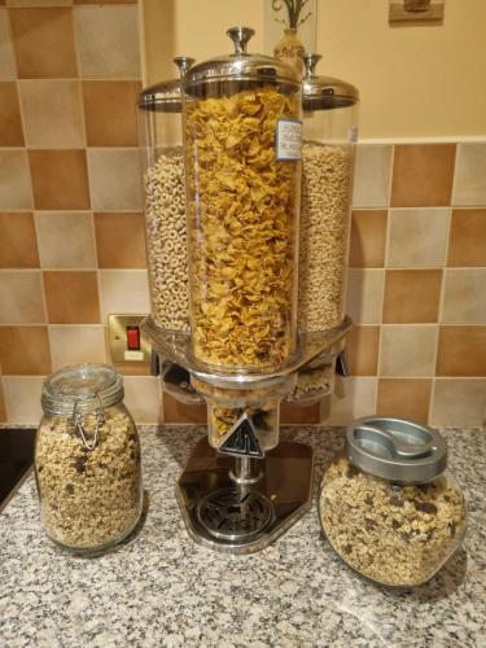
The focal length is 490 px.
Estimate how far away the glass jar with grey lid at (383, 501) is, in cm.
54.1
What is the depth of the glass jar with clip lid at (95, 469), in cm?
60.7
